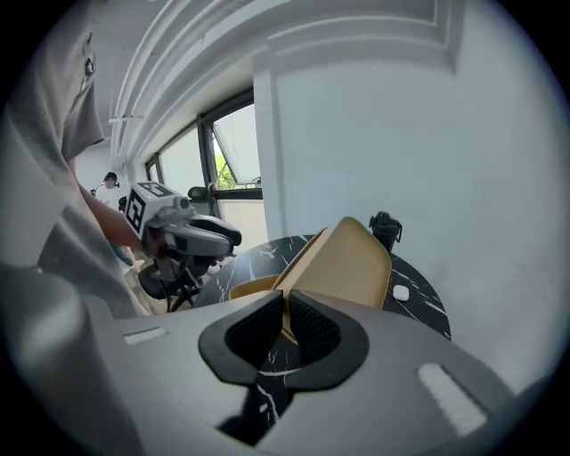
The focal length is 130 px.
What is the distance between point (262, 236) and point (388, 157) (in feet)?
4.085

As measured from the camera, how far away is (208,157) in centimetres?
128.5

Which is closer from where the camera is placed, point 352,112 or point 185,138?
point 352,112

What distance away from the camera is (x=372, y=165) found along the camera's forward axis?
0.514 metres

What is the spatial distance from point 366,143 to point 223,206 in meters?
1.499

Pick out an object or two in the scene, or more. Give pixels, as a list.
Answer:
- held container [352,264]
- flat container [251,288]

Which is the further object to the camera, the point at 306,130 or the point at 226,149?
the point at 226,149

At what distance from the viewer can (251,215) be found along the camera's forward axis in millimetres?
1356

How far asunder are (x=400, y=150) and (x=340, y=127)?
11.23 inches

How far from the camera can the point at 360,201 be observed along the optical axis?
598 mm

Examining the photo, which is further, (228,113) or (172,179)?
(172,179)

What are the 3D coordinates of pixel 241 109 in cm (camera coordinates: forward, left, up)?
(95.5, 39.5, 104.3)

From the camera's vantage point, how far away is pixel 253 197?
1195 mm

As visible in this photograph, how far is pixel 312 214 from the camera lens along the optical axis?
732mm

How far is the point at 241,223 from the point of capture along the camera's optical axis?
58.23 inches

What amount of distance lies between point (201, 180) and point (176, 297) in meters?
1.350

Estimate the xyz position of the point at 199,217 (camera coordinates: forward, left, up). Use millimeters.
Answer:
(214, 154, 12)

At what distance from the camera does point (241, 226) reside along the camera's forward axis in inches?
58.90
